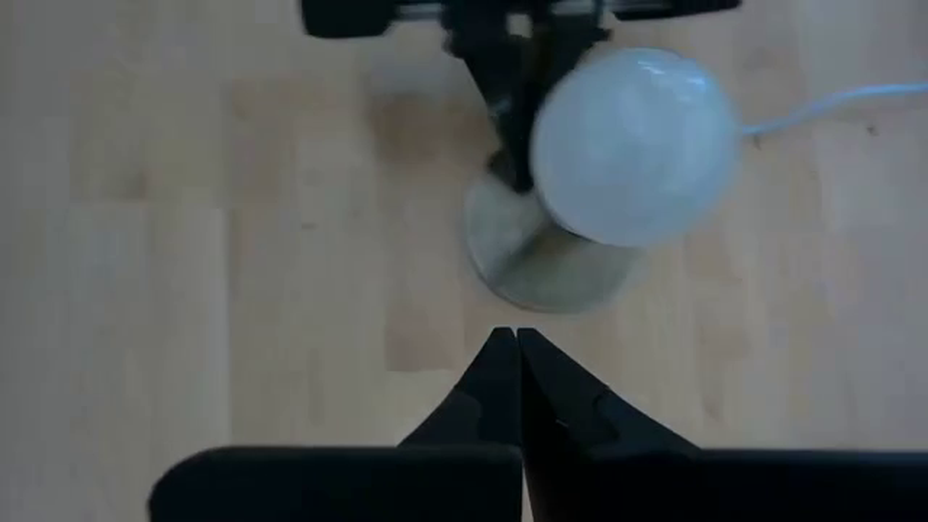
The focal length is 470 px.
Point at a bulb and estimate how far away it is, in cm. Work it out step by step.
Position in the image: (635, 135)
Edge pixels: (564, 79), (701, 215)
Span in pixels = √((701 − 564)² + (215 − 79)²) = 193 px
Real span ≈ 5.7 cm
Depth = focal length × real span ÷ span in pixels = 470 × 5.7 ÷ 193 = 13.9 cm
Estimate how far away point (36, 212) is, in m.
0.270
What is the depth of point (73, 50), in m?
0.280
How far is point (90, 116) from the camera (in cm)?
27.6
